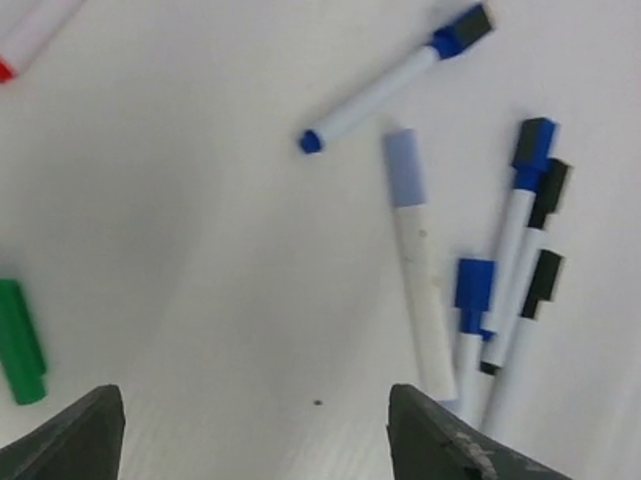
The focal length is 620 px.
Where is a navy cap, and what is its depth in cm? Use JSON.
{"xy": [473, 24], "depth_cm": 25.4}
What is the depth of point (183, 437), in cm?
22.7
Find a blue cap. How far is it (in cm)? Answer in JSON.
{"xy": [473, 293], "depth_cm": 27.3}
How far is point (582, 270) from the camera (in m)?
0.315
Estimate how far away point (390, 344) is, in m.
0.264
